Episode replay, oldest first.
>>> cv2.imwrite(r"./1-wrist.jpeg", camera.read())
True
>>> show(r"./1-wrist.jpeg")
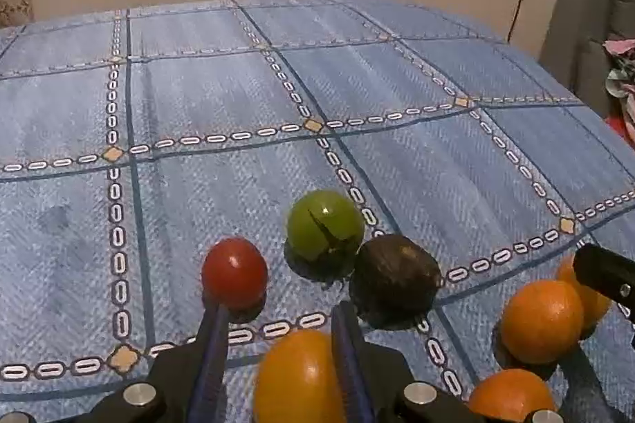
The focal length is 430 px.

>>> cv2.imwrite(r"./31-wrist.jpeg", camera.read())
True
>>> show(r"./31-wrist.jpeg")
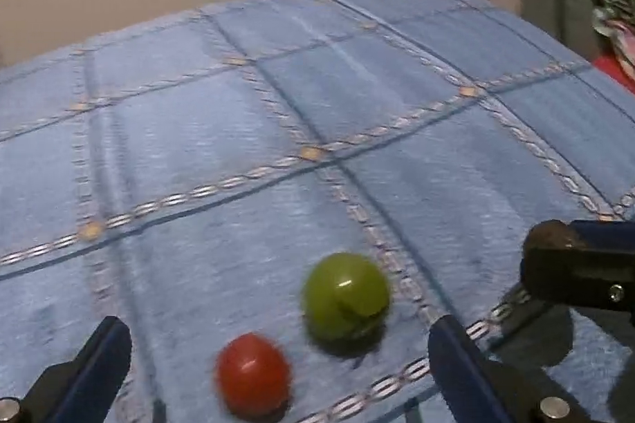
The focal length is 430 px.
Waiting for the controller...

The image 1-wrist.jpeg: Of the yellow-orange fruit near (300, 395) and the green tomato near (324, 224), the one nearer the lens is the yellow-orange fruit.
